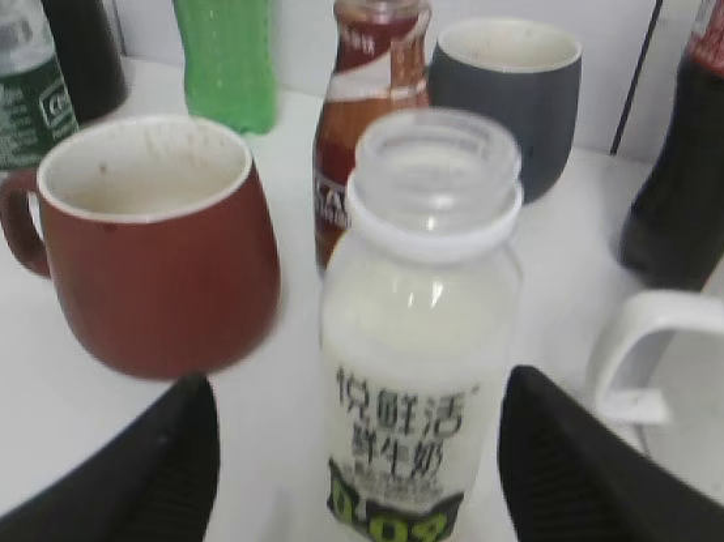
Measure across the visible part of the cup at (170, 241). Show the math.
Physical size ~ 8.3 cm
Endpoints: (52, 280), (266, 211)
Size in the image = sqrt((266 - 52)**2 + (280 - 211)**2) = 225 px
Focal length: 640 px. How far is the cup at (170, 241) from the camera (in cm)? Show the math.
Distance from the camera = focal length * physical size / size in the image = 640 * 8.3 / 225 = 23.6 cm
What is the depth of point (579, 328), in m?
0.293
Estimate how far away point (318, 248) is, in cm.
30.2
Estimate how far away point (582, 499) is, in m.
0.085
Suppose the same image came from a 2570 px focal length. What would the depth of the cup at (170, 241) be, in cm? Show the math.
Distance from the camera = focal length * physical size / size in the image = 2570 * 8.3 / 225 = 94.8 cm
